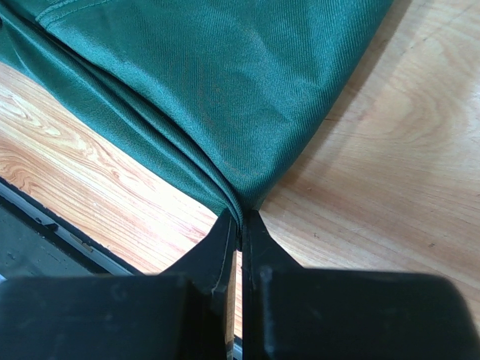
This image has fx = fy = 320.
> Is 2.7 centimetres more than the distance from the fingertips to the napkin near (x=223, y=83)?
No.
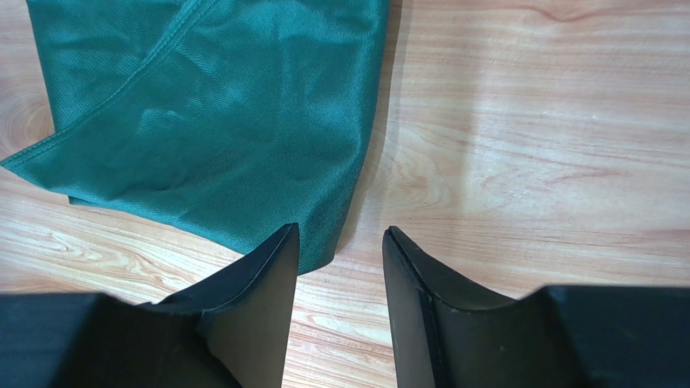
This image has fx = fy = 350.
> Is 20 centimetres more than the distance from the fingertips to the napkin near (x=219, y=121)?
Yes.
